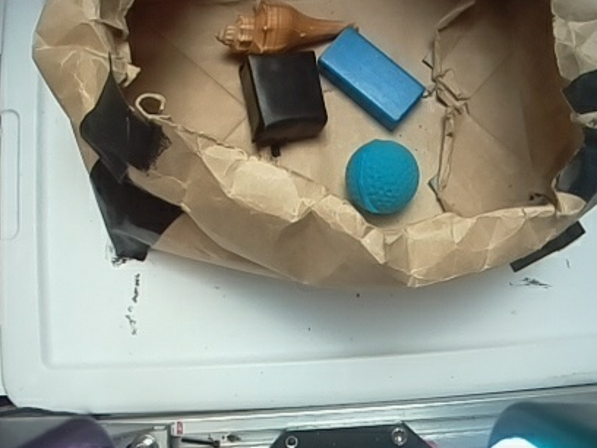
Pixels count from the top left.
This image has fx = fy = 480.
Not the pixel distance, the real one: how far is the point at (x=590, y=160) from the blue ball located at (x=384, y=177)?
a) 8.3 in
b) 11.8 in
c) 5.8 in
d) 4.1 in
d

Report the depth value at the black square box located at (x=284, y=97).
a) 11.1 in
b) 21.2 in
a

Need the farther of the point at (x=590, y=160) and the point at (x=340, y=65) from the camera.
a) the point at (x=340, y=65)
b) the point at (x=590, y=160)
a

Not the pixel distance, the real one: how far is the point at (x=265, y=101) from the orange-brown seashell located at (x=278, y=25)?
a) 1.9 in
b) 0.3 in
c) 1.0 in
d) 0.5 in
a

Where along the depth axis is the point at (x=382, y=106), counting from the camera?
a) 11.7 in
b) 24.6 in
a

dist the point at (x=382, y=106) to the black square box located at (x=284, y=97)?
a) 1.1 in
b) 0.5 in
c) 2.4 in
c

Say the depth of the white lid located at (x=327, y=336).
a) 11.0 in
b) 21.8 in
a

